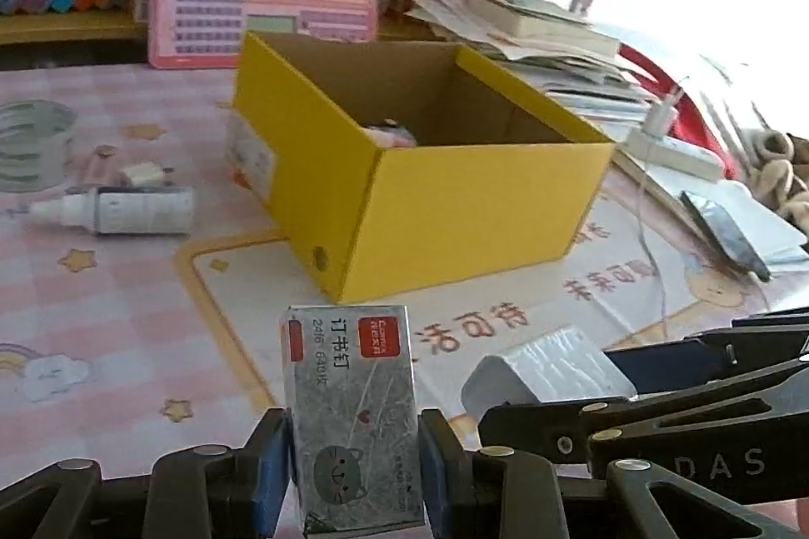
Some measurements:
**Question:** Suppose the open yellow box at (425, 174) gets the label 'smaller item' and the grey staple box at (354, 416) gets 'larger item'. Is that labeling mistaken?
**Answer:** yes

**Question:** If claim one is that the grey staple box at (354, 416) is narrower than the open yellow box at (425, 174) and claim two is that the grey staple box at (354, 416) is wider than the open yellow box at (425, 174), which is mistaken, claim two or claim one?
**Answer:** claim two

